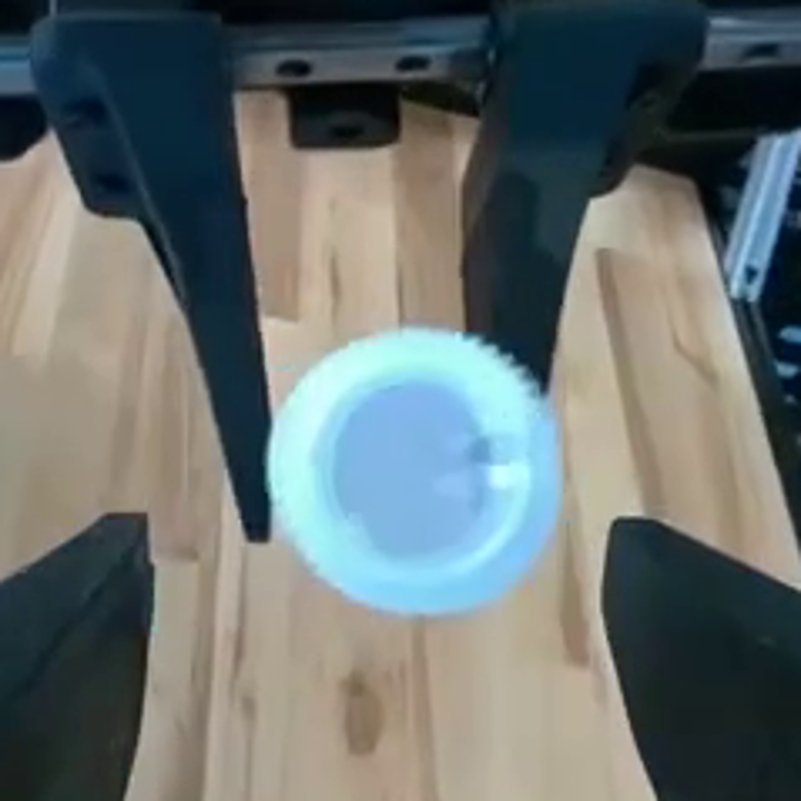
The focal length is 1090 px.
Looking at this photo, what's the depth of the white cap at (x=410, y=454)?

10.9 cm.

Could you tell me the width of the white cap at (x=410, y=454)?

2.9 cm.

